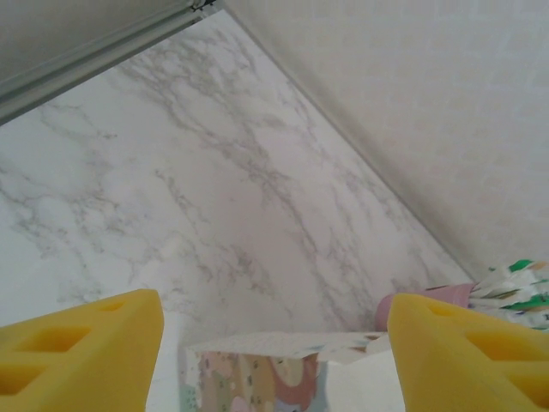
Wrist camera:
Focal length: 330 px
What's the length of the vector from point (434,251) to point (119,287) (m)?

0.602 m

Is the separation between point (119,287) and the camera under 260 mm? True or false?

False

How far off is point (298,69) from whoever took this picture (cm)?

63.5 cm

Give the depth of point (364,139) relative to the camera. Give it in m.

0.666 m

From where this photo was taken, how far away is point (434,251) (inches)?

27.3 in

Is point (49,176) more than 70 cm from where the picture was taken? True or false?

False

